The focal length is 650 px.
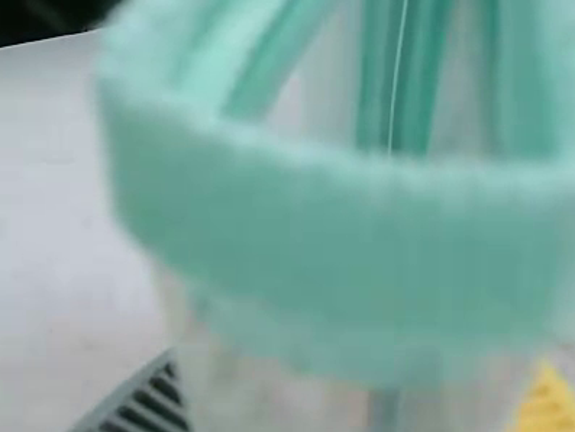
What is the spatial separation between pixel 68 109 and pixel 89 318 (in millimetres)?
153

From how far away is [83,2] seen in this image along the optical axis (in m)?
0.600

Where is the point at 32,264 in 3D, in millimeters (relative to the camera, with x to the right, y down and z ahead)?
(-116, 22, 303)

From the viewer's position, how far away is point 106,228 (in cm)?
31.7

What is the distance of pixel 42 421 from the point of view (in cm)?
25.1

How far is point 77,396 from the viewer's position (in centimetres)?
25.6

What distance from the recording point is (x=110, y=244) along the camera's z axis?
31.0 cm

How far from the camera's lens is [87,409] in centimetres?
25.3

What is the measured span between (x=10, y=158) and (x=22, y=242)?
0.213ft

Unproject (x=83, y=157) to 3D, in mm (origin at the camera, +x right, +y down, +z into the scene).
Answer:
(-110, -32, 353)

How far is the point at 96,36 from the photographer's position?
17.09 inches

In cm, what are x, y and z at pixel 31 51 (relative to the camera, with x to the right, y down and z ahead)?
(-16.5, -10.6, 42.4)

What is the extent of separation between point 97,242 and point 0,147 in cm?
9.8

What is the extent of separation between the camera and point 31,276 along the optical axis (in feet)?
0.980

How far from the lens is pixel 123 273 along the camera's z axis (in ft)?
0.976
